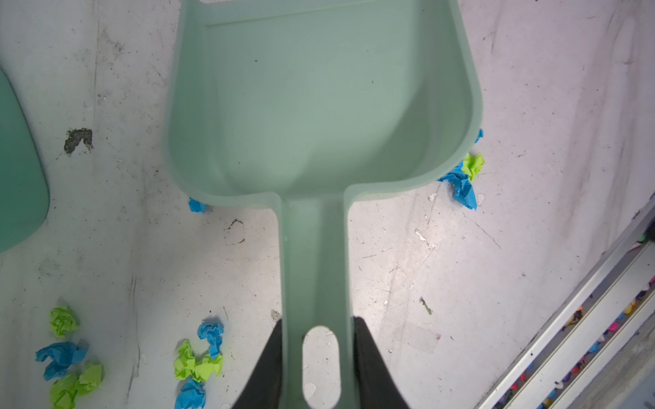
- So how far away from us is point (288, 265) in this picture? Roughly is fine. Don't use digits.
- eighty millimetres
- So how far away from us is point (121, 16) in this picture? Roughly is fine. Don't use digits.
- two hundred eight millimetres
- So how far away from us is point (593, 107) in this picture? Roughly is fine. Don't use digits.
- one hundred ninety millimetres
- So how far away from us is point (84, 312) in this picture? Roughly is fine. Don't use digits.
- two hundred twenty-six millimetres
- So how far away from us is point (360, 47) in this picture? Roughly is fine. Don't use digits.
- one hundred thirty-two millimetres
